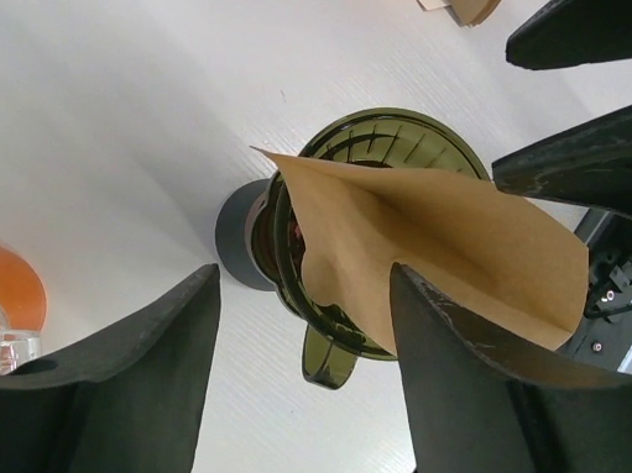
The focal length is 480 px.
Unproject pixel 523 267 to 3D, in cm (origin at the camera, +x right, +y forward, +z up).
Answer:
(7.0, 16.5, -1.0)

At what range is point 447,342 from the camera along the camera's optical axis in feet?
0.29

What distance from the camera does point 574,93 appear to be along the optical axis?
51.5 centimetres

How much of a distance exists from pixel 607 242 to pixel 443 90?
245 millimetres

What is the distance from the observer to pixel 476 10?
0.44 m

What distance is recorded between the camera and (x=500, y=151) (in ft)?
1.57

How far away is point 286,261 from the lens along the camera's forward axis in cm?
19.6

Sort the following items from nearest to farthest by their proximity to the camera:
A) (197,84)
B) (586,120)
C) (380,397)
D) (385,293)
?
(385,293)
(197,84)
(380,397)
(586,120)

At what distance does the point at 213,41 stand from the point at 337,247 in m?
0.29

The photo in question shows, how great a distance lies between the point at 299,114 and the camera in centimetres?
40.8

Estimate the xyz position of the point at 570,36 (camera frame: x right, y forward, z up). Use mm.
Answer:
(70, 131, 55)

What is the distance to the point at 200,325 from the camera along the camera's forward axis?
0.12 meters

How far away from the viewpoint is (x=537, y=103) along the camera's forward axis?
19.56 inches

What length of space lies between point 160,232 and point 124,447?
0.31 meters

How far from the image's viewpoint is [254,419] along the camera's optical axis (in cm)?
39.4

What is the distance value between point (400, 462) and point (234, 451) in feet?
0.50

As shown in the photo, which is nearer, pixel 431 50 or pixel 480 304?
pixel 480 304

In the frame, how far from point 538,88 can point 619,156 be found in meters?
0.45

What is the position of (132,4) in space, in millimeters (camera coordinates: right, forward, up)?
(-142, 362, 180)

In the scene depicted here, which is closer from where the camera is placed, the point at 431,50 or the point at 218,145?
the point at 218,145

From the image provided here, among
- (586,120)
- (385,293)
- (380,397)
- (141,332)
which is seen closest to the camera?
(141,332)

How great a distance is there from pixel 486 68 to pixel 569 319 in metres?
0.37

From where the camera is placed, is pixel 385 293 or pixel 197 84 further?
pixel 197 84
